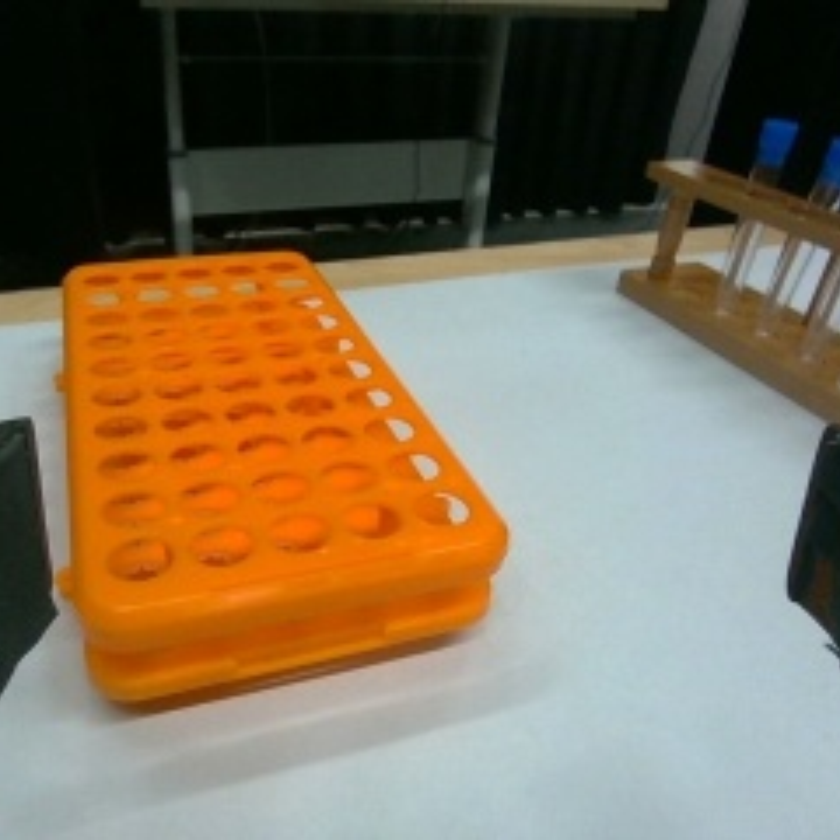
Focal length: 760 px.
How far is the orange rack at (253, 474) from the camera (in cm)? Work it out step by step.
Real size ≈ 12.6 cm
Opposite edges: (71, 488), (461, 458)
Size in pixels = √((461 - 71)² + (488 - 458)²) = 391 px
Distance from the camera = focal length × real size / size in pixels = 760 × 12.6 / 391 = 24.5 cm
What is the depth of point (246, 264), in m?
0.398
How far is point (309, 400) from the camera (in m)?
0.288
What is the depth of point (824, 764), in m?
0.219
